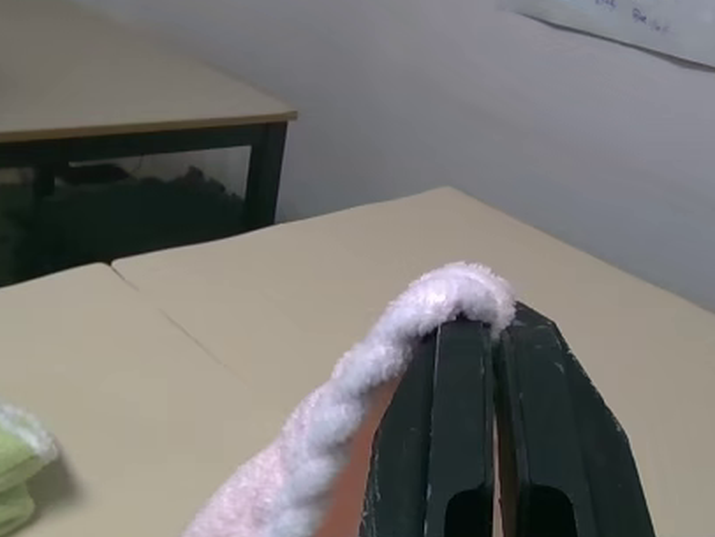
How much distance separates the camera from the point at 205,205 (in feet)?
7.108

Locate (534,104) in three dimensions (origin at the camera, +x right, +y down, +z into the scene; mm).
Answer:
(331, -305, 1268)

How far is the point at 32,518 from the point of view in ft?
1.464

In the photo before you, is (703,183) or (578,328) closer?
(578,328)

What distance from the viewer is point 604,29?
114.5cm

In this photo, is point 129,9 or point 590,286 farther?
point 129,9

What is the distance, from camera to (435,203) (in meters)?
1.043

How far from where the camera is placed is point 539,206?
1314mm

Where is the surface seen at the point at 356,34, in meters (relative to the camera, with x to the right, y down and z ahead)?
(-0.001, -0.515, 1.517)

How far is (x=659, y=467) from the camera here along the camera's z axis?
1.901 ft

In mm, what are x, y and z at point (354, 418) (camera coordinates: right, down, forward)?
(0, 27, 126)

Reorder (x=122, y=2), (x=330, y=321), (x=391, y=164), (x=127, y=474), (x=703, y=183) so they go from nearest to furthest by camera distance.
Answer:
(x=127, y=474) → (x=330, y=321) → (x=703, y=183) → (x=391, y=164) → (x=122, y=2)

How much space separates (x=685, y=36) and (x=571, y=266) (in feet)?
1.510

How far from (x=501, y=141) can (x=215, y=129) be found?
53.9cm

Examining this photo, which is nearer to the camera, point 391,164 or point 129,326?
point 129,326

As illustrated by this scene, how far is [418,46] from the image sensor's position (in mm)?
1417

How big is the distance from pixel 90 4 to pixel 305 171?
3.339 feet

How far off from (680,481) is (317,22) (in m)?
1.312

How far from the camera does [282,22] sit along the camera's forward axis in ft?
5.454

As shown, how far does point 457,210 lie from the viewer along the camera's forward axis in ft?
3.370

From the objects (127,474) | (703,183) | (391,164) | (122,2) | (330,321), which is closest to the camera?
(127,474)

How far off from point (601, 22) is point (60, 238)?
1.406 m
